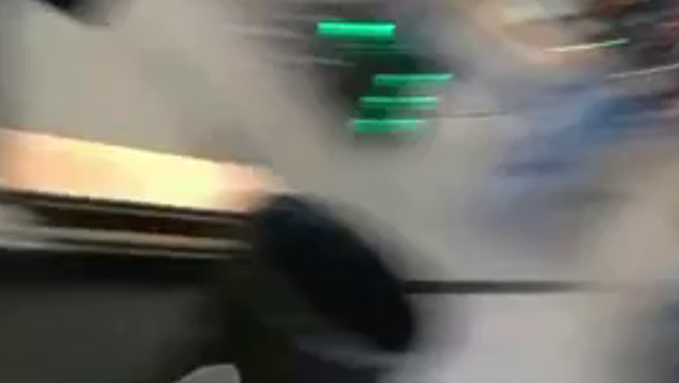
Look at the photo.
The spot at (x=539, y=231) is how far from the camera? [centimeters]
It's about 398.1 cm away.
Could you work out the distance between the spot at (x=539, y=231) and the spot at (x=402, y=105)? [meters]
That's roughly 0.906 m.
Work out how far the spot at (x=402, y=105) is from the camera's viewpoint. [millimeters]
Roughly 3892 mm.
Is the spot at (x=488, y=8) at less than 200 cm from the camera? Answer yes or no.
no
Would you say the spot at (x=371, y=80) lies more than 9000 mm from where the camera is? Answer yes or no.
no
